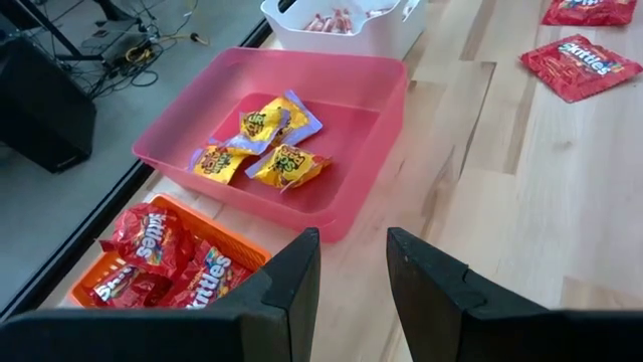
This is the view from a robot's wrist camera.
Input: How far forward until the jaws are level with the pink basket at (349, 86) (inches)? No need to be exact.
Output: 11
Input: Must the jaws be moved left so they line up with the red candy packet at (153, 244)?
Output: Yes
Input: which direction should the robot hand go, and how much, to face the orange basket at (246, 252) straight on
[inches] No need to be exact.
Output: left by 3 / down by 3
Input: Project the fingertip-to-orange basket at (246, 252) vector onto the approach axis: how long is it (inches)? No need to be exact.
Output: 5
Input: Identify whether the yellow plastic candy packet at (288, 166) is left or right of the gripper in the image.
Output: left
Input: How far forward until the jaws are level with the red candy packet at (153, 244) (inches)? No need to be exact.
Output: 5
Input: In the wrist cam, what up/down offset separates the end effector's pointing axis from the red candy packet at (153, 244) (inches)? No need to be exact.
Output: down by 3
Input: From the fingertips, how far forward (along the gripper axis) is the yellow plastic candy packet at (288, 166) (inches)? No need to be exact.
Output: 8
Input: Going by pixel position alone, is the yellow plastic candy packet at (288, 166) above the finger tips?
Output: Yes
